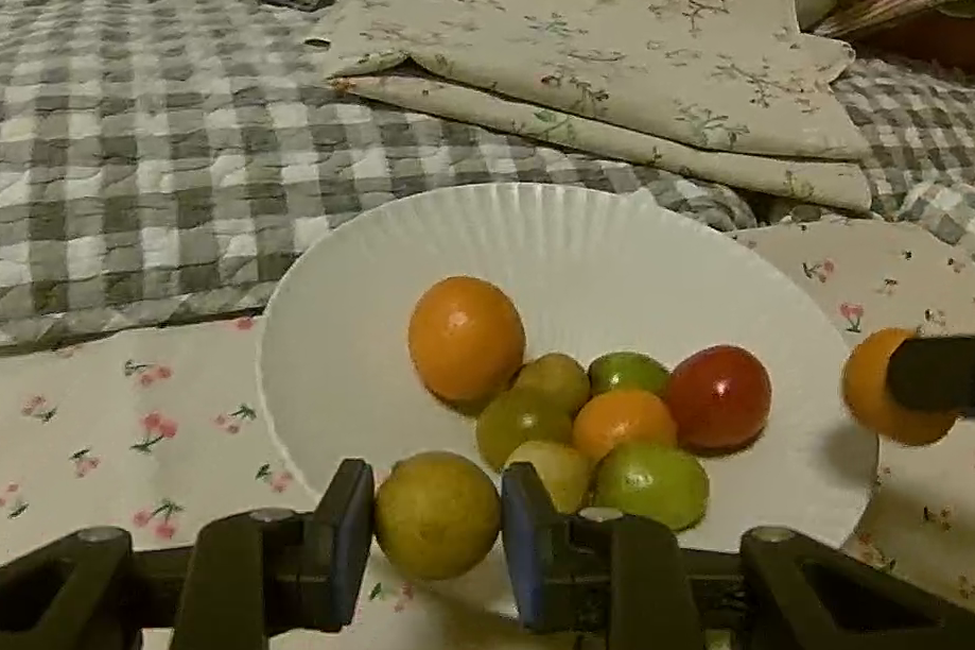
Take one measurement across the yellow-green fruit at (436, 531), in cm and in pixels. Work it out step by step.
Actual size: about 2.4 cm
Edges: (436, 451), (436, 579)
Size in the image = 579 - 451 = 128 px
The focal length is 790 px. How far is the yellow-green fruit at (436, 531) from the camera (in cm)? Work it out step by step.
Distance from the camera = focal length * actual size / size in the image = 790 * 2.4 / 128 = 14.8 cm
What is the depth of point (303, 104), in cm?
35.7
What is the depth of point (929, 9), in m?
0.53
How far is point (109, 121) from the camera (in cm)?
32.6
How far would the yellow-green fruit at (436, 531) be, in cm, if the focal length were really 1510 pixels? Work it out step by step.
Distance from the camera = focal length * actual size / size in the image = 1510 * 2.4 / 128 = 28.3 cm
